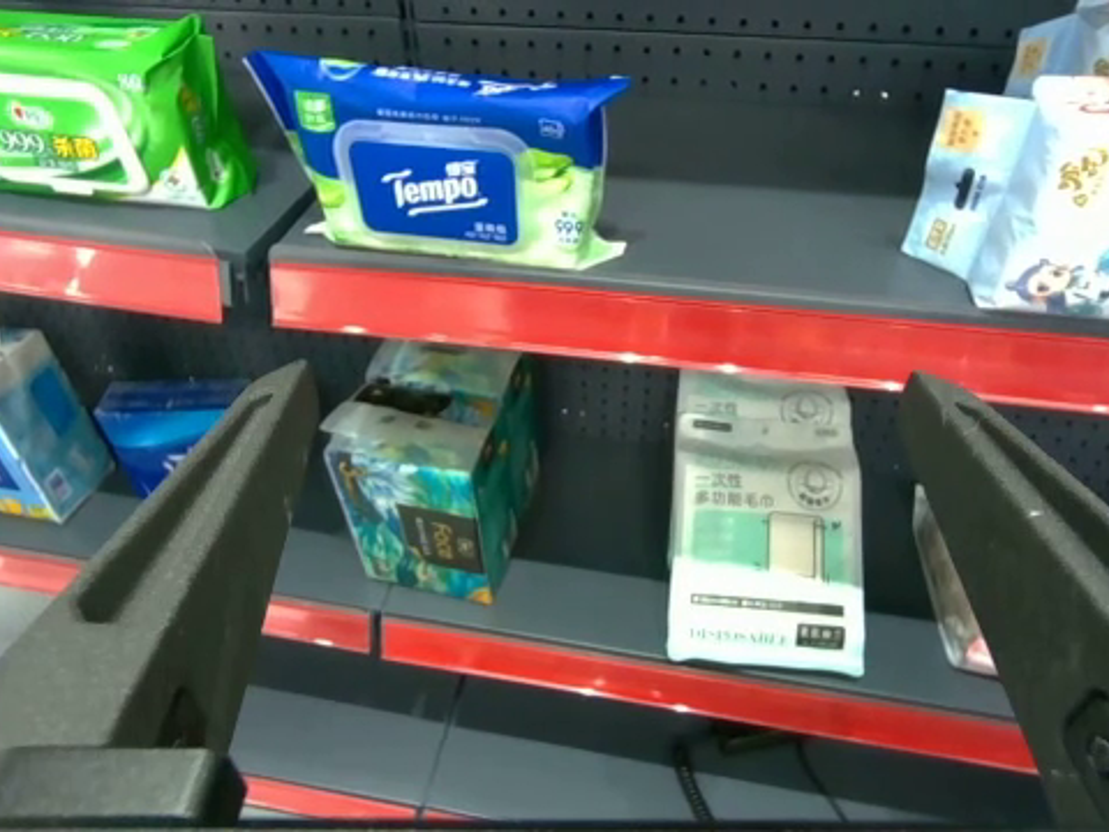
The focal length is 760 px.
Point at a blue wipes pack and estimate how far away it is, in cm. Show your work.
Location: (451, 158)
Endpoints: (427, 253), (440, 73)
Span in pixels = sqrt((440 - 427)^2 + (253 - 73)^2) = 180 px
True span ≈ 9.8 cm
Distance from the camera = focal length * true span / span in pixels = 760 * 9.8 / 180 = 41.4 cm
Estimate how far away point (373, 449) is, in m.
0.613
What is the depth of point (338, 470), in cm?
63.2
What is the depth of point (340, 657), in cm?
105.1
